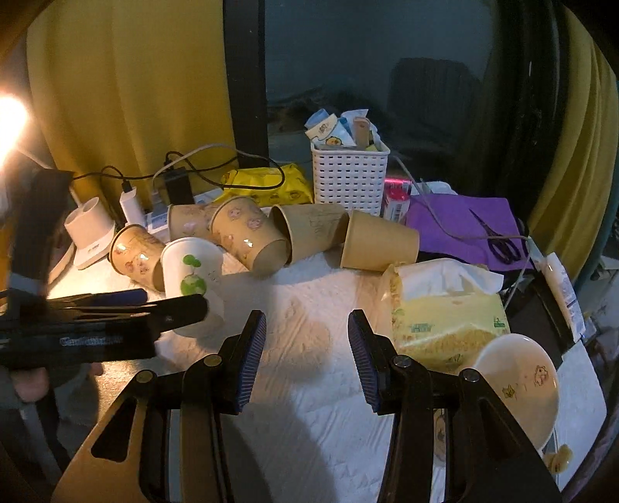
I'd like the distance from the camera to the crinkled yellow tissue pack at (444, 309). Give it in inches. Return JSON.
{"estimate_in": 6}

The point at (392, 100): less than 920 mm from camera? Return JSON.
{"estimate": true}

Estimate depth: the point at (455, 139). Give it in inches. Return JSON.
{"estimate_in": 24}

